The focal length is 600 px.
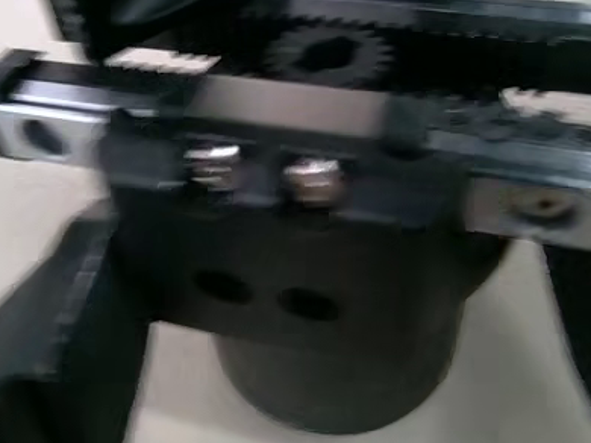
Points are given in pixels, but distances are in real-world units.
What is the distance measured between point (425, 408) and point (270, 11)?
0.232 feet

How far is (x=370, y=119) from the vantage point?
0.059m

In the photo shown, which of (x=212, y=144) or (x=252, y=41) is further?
(x=252, y=41)

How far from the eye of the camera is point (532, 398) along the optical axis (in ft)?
0.342

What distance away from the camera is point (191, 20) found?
77 mm

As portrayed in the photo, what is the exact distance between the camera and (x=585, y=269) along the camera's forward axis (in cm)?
7.4

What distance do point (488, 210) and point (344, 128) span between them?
17 mm

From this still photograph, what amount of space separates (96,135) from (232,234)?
0.87 inches

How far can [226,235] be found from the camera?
62 mm

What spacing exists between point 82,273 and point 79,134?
0.018 meters

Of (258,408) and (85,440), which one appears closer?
(85,440)

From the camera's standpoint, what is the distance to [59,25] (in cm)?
7.3

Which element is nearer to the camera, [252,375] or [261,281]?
[261,281]

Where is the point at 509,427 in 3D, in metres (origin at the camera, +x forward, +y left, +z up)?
(0.102, -0.036, -0.034)

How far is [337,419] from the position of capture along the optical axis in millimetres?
96

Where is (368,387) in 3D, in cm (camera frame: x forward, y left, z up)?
(8.5, -1.0, -2.3)

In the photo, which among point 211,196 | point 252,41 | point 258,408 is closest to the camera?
point 211,196

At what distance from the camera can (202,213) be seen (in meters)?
0.061

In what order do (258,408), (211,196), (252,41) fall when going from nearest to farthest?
1. (211,196)
2. (252,41)
3. (258,408)

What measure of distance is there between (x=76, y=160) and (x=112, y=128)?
0.042ft

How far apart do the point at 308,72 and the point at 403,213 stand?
0.091 ft

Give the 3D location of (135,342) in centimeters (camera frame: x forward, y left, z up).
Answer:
(7.2, 1.9, -1.4)

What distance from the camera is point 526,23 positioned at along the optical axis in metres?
0.073
